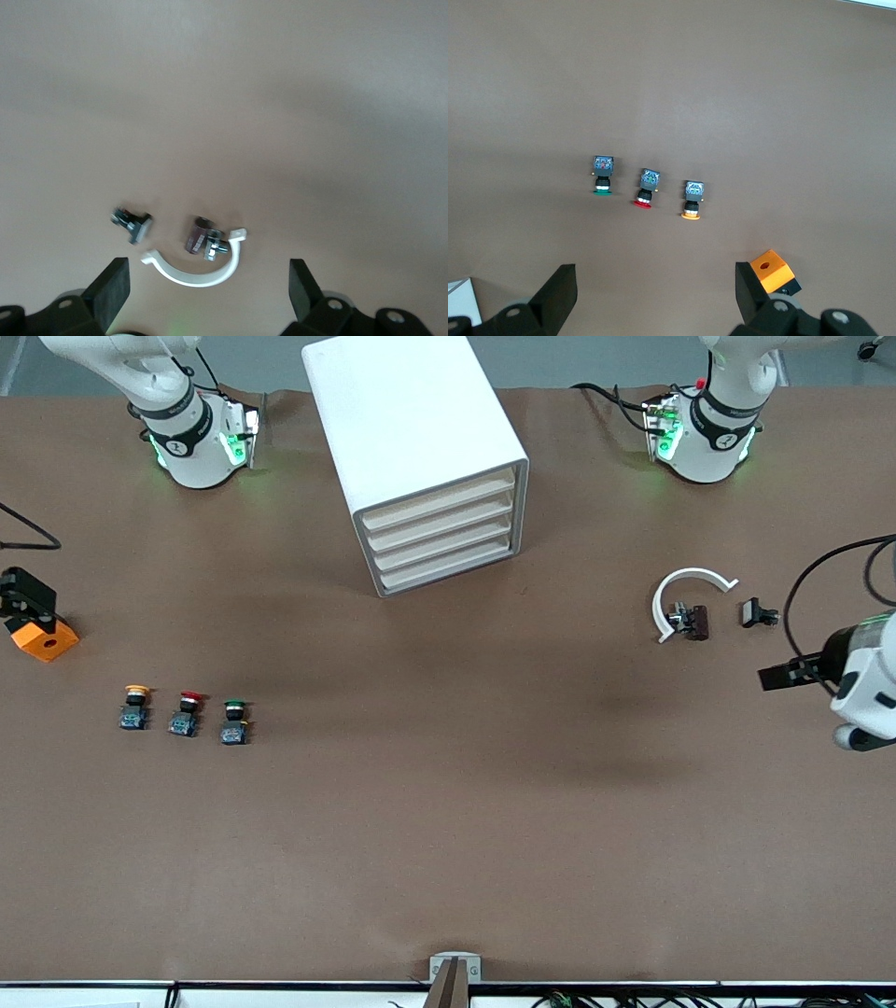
- fingertips → the white curved clamp at column 199, row 278 (cm): 38.0
